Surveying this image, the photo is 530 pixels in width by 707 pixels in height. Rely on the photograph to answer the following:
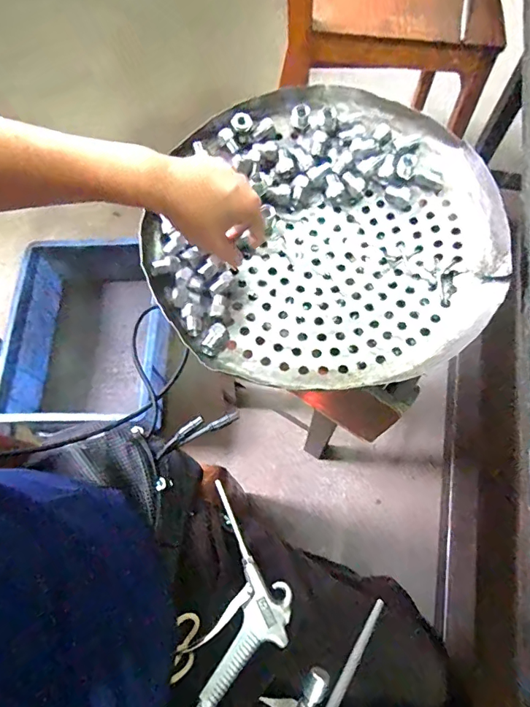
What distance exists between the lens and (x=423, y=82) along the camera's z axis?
4.131 ft

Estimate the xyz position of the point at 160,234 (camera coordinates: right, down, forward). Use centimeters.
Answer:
(-11.4, -12.9, 50.7)

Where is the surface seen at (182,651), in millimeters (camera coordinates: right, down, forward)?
(-75, 274, 393)

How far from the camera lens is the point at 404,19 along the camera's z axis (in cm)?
80.7

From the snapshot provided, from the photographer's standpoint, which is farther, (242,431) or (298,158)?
(242,431)

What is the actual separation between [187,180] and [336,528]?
76.1cm

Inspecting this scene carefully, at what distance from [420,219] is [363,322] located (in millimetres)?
151

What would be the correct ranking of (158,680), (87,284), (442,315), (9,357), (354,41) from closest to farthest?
(158,680) → (442,315) → (354,41) → (9,357) → (87,284)

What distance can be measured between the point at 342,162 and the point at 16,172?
14.27 inches

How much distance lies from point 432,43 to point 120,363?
868mm

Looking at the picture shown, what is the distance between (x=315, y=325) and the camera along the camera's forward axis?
483mm

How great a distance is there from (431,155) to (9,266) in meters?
1.091

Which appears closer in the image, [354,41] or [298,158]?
[298,158]

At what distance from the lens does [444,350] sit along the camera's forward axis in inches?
17.69

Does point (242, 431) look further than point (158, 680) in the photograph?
Yes

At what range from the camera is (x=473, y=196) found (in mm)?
519

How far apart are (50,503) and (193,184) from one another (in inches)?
10.97

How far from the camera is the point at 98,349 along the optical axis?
1078 millimetres

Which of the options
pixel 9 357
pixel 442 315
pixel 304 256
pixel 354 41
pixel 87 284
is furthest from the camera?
pixel 87 284

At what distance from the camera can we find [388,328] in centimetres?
47.6

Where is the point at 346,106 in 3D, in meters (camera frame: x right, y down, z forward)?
(0.100, -0.300, 0.569)

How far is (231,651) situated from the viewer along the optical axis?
0.399 metres

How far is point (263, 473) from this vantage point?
0.938 metres
